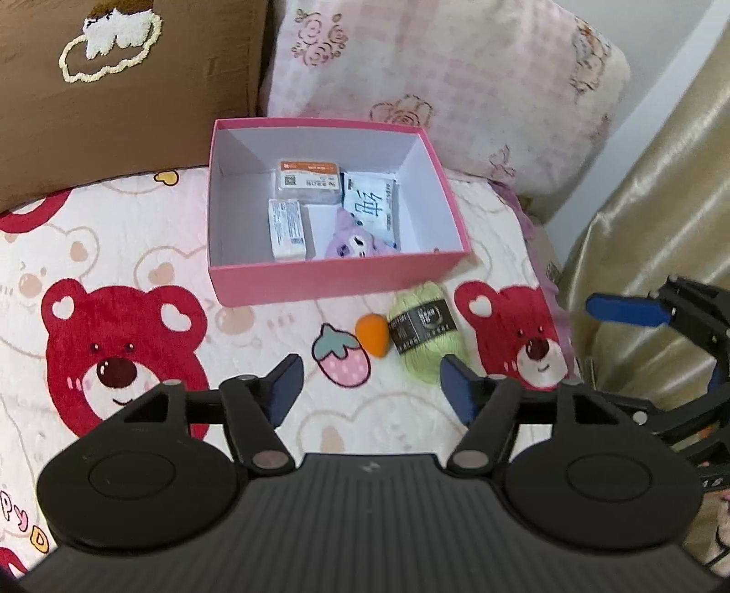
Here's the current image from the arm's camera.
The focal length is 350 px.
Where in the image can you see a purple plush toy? (354,244)
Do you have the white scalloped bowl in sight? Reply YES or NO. NO
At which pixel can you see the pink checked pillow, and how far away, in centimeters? (456,91), 42 centimeters
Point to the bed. (137,247)
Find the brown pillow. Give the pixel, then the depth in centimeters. (123,91), 27 centimeters
